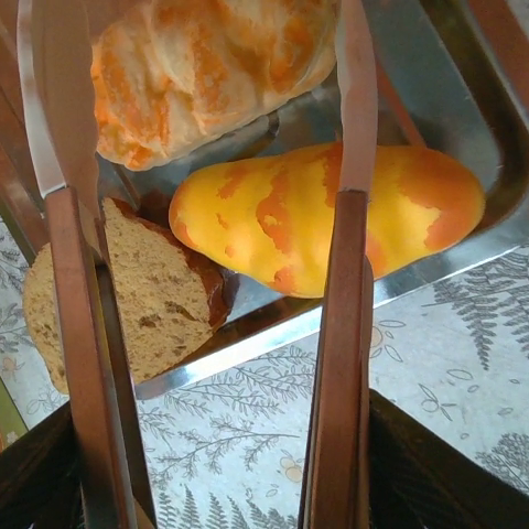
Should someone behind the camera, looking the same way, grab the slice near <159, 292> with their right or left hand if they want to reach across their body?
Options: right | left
right

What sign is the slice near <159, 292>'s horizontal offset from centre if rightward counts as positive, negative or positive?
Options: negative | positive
negative

